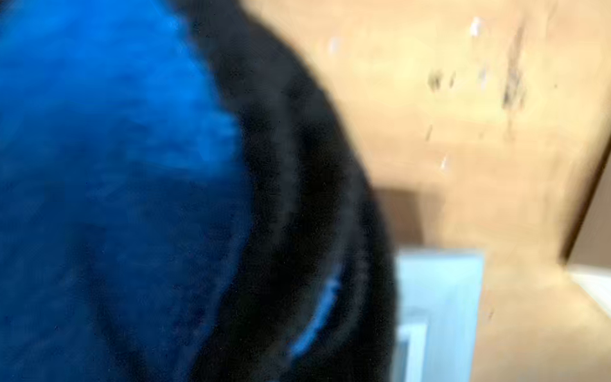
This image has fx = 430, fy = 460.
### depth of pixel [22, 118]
Approximately 6.3 cm.

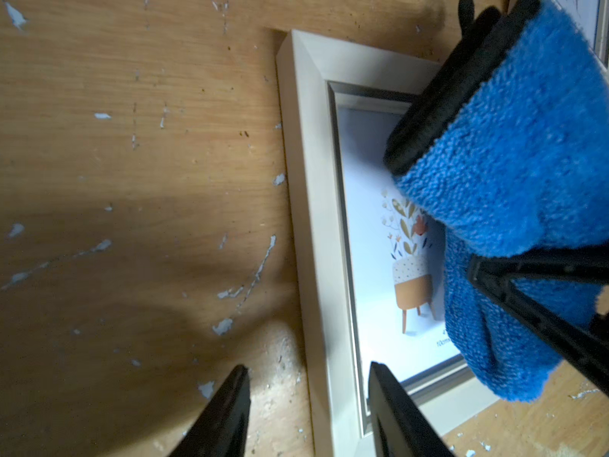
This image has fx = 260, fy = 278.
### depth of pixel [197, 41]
Approximately 11.3 cm.

